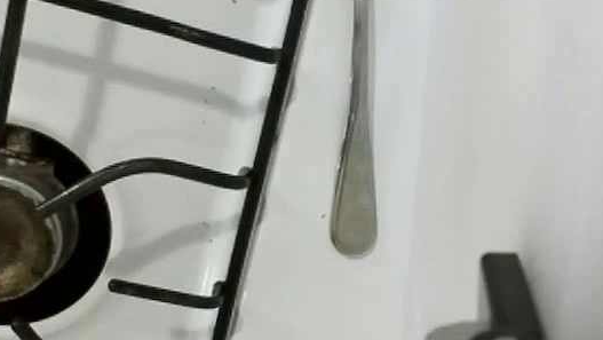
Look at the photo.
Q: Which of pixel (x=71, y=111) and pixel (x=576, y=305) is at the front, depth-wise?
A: pixel (x=576, y=305)
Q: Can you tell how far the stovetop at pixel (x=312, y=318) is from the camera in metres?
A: about 0.422 metres
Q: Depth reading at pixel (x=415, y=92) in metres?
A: about 0.402 metres
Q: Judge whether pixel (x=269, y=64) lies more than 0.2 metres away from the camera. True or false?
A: true
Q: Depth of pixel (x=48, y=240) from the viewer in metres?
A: about 0.415 metres
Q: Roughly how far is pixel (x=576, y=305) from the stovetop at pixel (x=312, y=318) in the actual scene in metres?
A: about 0.300 metres
